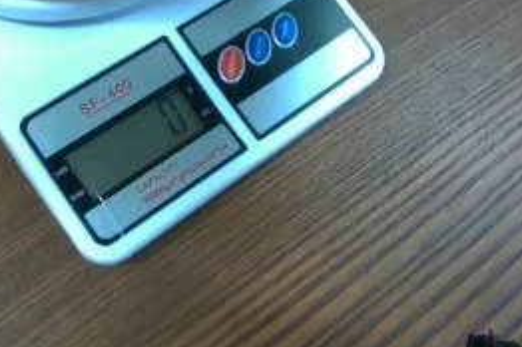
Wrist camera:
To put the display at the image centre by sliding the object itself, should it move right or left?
right

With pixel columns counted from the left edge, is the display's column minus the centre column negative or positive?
negative

